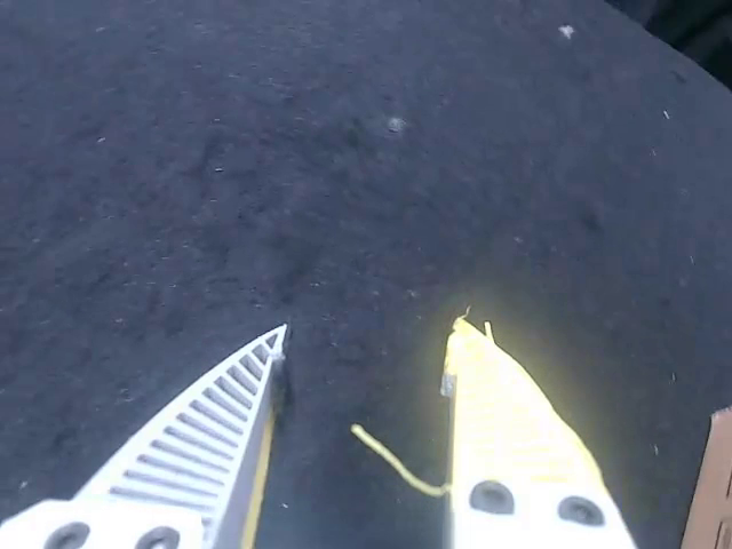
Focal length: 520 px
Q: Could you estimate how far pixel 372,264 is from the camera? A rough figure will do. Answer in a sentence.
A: It's about 20 centimeters away.
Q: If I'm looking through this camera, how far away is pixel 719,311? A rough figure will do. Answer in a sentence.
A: It's about 24 centimeters away.
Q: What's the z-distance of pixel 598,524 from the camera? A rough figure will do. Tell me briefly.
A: Maybe 7 centimeters.
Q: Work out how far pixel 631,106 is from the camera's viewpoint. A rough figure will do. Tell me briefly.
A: About 30 centimeters.
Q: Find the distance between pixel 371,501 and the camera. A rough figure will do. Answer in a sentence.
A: The camera is 16 centimeters from pixel 371,501.
